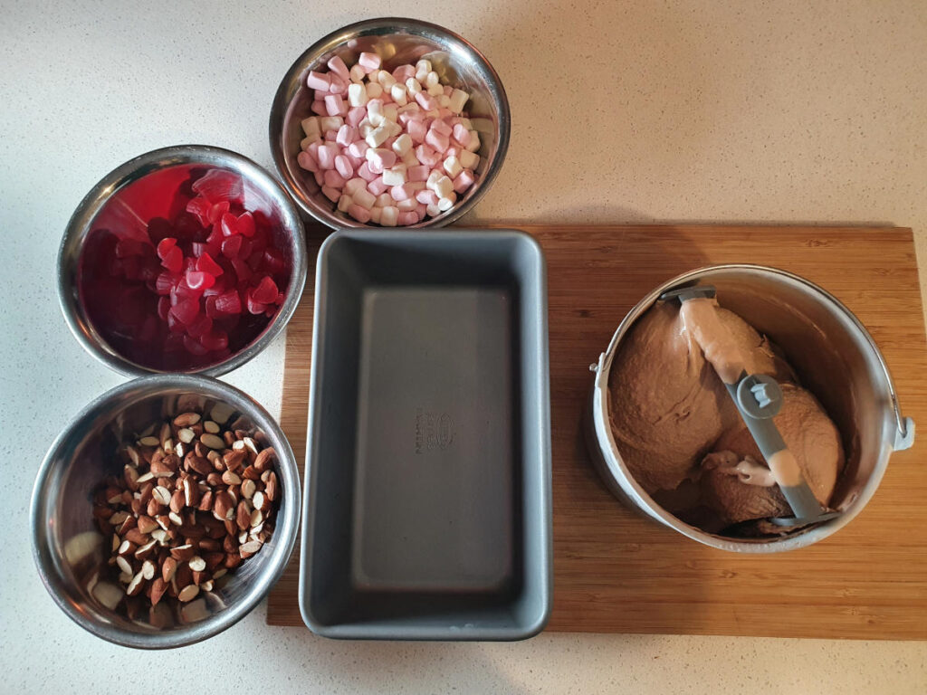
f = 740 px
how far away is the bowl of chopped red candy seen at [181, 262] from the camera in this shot Its depth is about 17.9 in.
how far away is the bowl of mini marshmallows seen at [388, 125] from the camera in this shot Its depth is about 18.4 in.
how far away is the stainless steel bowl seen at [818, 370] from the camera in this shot Its depth is about 16.3 in.
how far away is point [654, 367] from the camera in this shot Its depth is about 15.5 in.
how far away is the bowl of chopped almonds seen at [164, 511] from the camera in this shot Its depth is about 16.6 in.
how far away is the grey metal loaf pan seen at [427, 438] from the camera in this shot Its depth is about 18.1 in.
